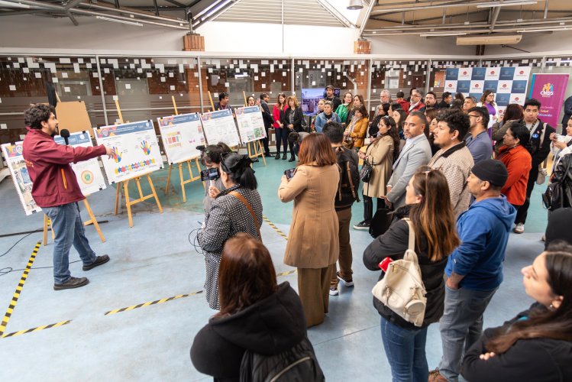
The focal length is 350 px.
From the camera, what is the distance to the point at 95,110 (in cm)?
847

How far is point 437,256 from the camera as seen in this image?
1.76 m

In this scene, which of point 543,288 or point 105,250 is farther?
point 105,250

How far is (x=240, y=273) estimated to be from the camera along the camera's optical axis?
1286 mm

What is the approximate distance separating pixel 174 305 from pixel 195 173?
4.86 metres

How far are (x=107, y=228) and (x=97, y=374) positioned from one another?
2.92 m

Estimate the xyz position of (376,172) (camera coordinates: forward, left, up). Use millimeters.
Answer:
(4324, -1129, 234)

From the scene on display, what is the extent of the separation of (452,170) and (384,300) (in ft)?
5.40

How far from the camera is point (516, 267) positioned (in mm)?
3906

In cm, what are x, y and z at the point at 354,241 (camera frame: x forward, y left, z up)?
(456, -91, -66)

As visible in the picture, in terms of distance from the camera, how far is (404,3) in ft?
30.1

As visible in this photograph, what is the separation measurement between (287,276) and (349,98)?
5043 mm

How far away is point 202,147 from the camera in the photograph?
370cm

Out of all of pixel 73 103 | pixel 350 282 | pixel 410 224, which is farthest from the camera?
pixel 73 103

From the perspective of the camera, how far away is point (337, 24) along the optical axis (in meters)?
11.1

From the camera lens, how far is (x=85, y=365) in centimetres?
264

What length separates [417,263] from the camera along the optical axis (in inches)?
66.9

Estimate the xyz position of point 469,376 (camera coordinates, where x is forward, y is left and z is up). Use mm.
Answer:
(1271, -675, -682)

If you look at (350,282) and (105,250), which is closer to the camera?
(350,282)

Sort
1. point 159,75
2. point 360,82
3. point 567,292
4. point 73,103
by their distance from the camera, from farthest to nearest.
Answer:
point 360,82, point 159,75, point 73,103, point 567,292

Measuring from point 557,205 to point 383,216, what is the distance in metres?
1.95

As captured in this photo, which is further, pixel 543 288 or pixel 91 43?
pixel 91 43

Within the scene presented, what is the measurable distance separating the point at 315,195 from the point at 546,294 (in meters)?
1.60
